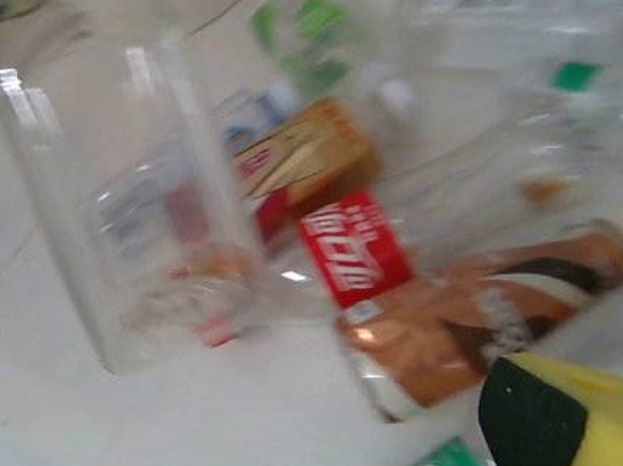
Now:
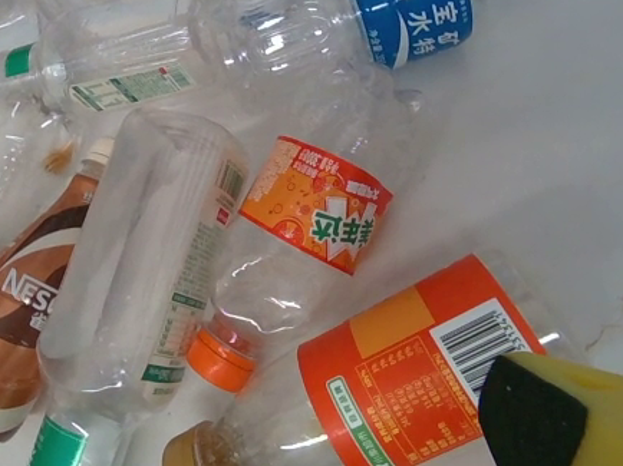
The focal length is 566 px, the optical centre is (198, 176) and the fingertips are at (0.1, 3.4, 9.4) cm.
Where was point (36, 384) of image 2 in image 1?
[442, 398]
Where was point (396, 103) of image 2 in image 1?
out of view
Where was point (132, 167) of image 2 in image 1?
out of view
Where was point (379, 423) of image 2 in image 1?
out of view
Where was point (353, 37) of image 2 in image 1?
out of view
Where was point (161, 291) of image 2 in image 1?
out of view
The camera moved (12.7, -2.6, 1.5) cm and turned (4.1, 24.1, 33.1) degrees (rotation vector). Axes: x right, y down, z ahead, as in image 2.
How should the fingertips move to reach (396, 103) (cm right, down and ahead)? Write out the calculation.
Match in image 1: out of view, so can't triangulate
Depth ~ 25.1 cm
Right of the camera = (x - centre x) * depth / focal length = (396 - 198) * 25.1 / 566 = 8.8 cm
Down from the camera = (y - centre y) * depth / focal length = (103 - 176) * 25.1 / 566 = -3.2 cm
From the fingertips = (right, down, depth) - fingertips = (8.8, -3.2, 25.1) - (0.1, 3.4, 9.4) = (8.7, -6.6, 15.7) cm
Between the fingers? no
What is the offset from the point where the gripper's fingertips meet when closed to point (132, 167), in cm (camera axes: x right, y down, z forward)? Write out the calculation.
Match in image 1: out of view, so can't triangulate
Depth ~ 26.9 cm
Right of the camera = (x - centre x) * depth / focal length = (132 - 198) * 26.9 / 566 = -3.1 cm
Down from the camera = (y - centre y) * depth / focal length = (167 - 176) * 26.9 / 566 = -0.4 cm
From the fingertips = (right, down, depth) - fingertips = (-3.1, -0.4, 26.9) - (0.1, 3.4, 9.4) = (-3.2, -3.8, 17.5) cm
Between the fingers? no
